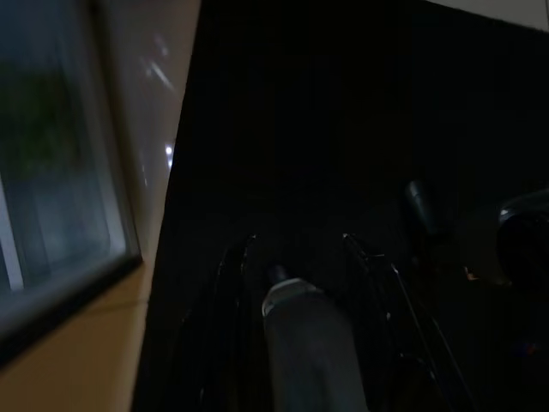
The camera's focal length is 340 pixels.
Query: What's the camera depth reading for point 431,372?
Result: Approximately 0.063 metres.
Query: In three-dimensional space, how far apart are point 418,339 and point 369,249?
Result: Approximately 0.028 metres.
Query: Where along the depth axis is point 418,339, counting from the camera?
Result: Approximately 0.069 metres.
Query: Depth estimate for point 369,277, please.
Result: Approximately 0.082 metres.
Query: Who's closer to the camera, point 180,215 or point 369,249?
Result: Point 369,249.
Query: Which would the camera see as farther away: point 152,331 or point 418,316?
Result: Point 152,331.
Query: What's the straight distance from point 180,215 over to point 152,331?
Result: Approximately 0.222 metres.
